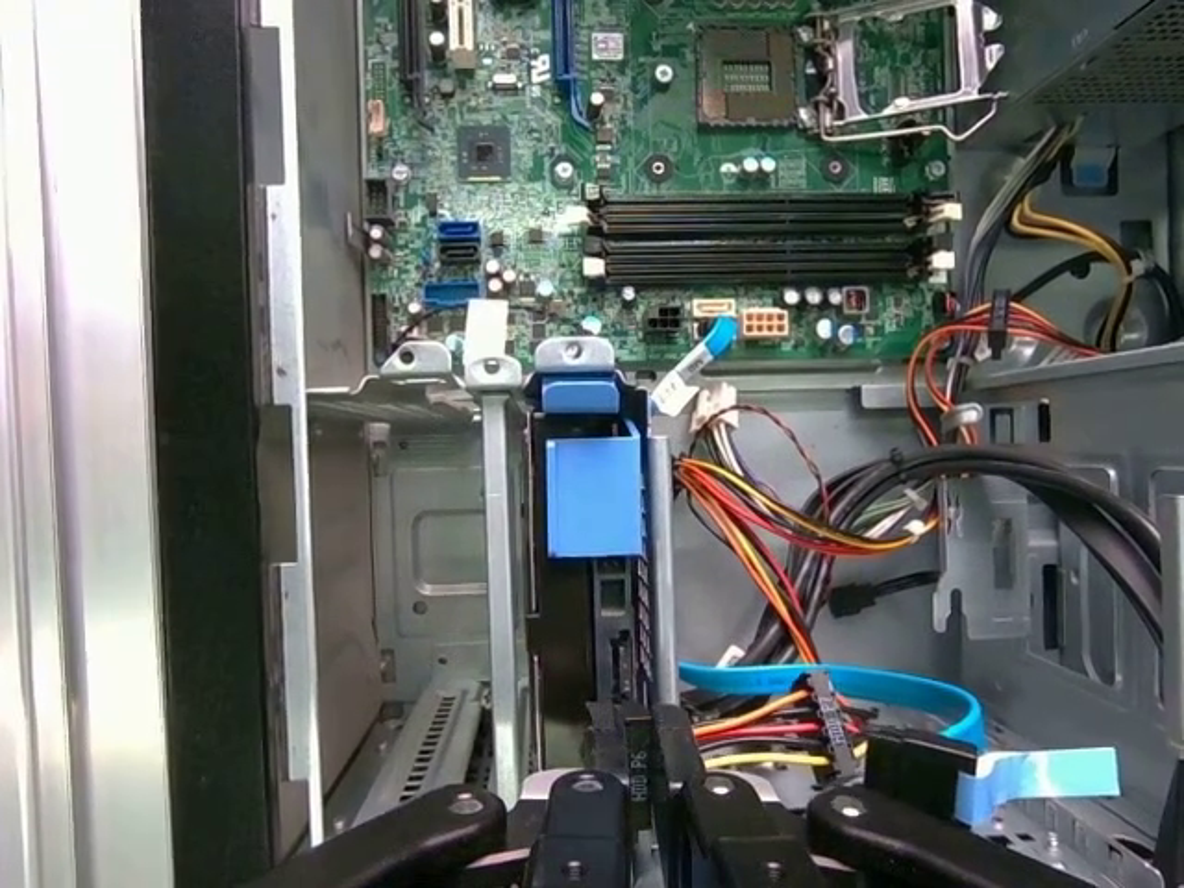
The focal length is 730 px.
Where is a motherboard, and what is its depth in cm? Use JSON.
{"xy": [611, 167], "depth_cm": 30.1}
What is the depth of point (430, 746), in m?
0.242
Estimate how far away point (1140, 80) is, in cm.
26.4
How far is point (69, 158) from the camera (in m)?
0.139
